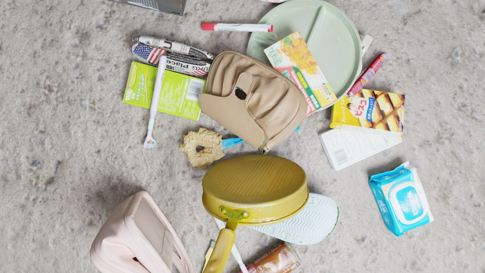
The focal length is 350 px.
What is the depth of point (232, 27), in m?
0.697
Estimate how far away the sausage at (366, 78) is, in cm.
71.9
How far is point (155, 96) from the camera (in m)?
0.671
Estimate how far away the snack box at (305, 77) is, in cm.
68.0
